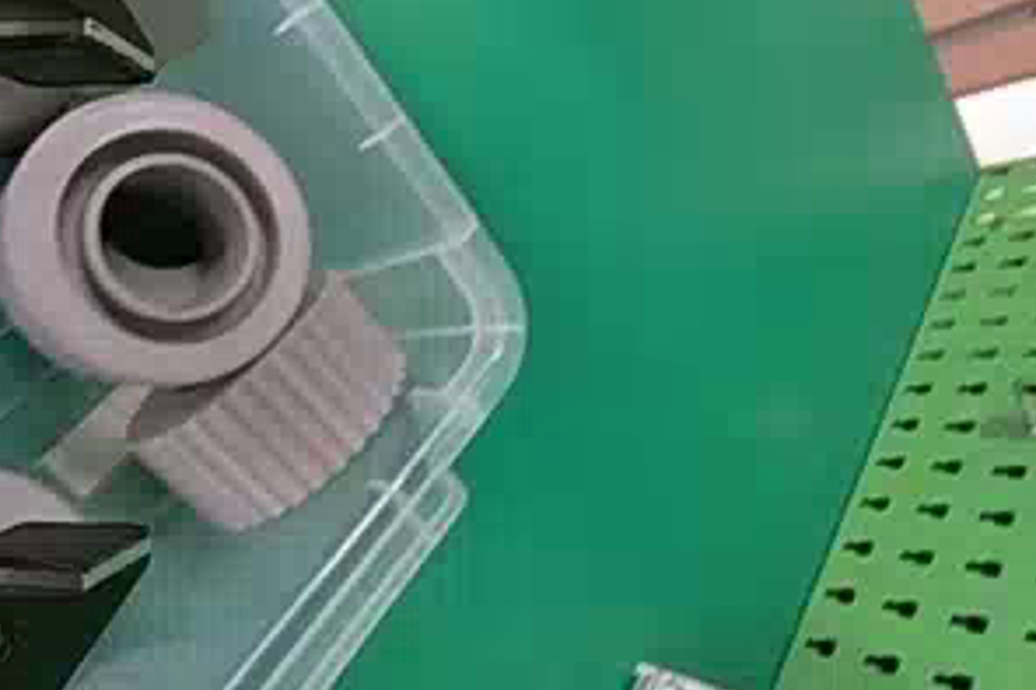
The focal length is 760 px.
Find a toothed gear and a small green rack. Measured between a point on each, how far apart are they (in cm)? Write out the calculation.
Toothed gear: at (246, 439), depth ≈ 26.9 cm
Small green rack: at (1023, 597), depth ≈ 55.9 cm
Gap across the image ≈ 51.4 cm
Depth gap = 55.9 − 26.9 = 29.0 cm
Straight-line distance = √(gap across the image² + depth gap²) = √(51.4² + 29.0²) = 59.0 cm
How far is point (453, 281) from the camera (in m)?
0.301
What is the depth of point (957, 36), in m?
1.677
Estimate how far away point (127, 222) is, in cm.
30.0
